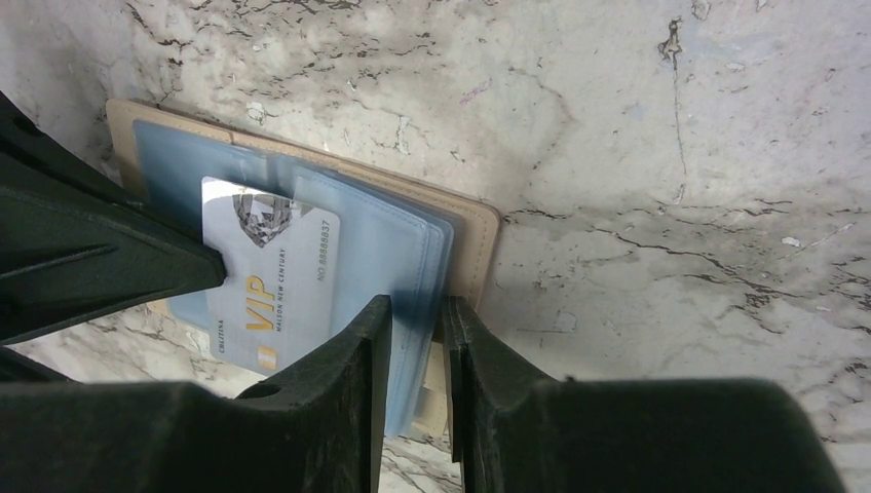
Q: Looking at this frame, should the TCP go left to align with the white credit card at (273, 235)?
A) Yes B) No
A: A
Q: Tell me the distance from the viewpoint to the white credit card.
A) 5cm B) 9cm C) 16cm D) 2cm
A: C
